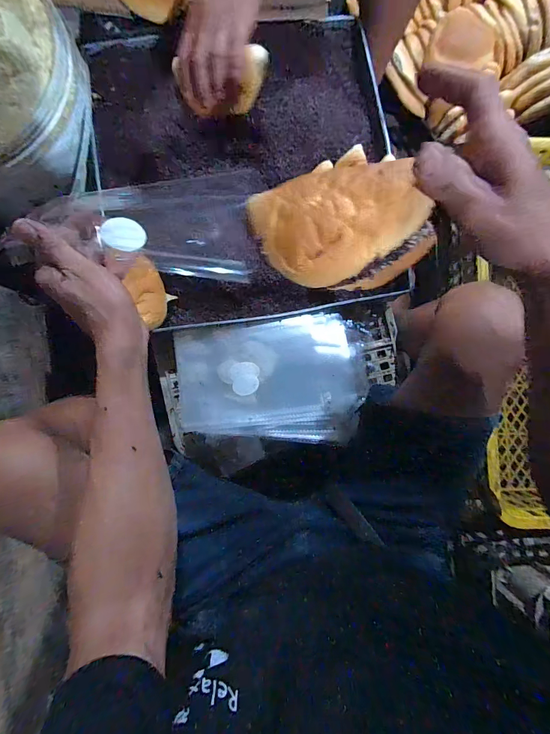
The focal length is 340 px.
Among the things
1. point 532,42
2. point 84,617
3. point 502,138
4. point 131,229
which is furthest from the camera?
point 532,42

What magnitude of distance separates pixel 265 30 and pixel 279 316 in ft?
1.456

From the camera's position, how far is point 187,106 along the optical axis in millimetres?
495

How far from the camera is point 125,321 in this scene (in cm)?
28.9

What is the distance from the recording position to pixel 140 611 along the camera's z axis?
0.834 ft

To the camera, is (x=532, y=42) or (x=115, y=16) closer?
(x=115, y=16)

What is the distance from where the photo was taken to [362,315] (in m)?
0.569

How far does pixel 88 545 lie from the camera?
0.856 feet

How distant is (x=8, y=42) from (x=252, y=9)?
0.970 feet

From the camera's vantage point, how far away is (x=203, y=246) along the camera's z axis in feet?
1.704

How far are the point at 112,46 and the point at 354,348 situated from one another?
1.909 feet

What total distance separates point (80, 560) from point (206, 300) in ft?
1.234

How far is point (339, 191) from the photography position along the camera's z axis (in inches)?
9.10

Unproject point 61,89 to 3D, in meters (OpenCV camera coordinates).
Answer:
(-0.277, -0.360, 0.441)

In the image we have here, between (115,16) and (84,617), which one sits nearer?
(84,617)

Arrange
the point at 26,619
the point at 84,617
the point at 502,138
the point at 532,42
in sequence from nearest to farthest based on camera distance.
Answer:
the point at 502,138 < the point at 84,617 < the point at 26,619 < the point at 532,42

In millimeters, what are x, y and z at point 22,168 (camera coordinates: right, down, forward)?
(-341, -268, 460)

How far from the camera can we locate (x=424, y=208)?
223 mm

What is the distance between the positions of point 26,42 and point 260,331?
0.454 m

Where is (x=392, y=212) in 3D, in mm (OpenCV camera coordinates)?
(77, -101, 222)

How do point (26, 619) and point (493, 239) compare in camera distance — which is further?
point (26, 619)

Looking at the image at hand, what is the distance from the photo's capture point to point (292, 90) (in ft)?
1.721

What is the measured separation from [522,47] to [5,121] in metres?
1.019
